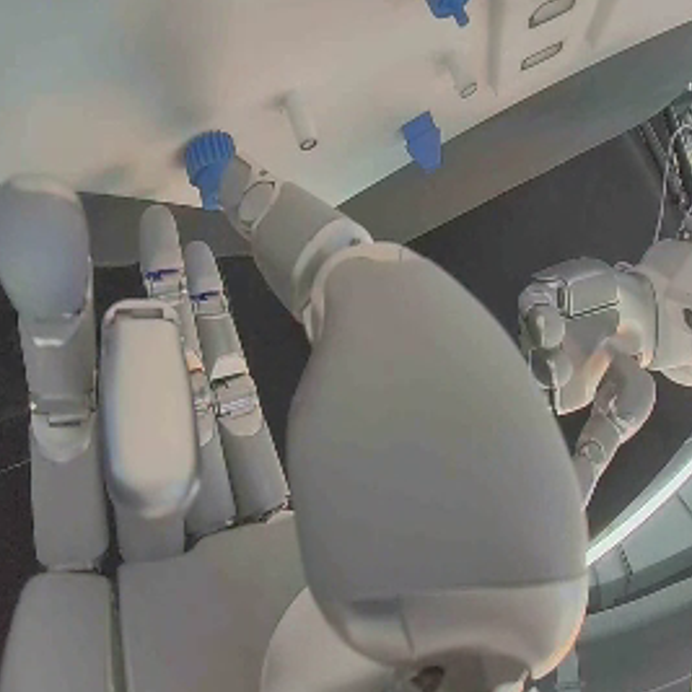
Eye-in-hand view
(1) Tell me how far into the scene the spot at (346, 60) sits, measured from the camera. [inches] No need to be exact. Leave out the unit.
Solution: 5
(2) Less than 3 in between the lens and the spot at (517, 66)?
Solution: Nope.
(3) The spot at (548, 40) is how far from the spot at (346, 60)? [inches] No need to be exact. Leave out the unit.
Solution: 4
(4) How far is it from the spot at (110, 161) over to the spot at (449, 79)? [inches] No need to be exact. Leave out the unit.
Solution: 6
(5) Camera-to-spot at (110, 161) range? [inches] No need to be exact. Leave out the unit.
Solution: 4
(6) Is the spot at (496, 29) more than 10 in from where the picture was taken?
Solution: Nope.
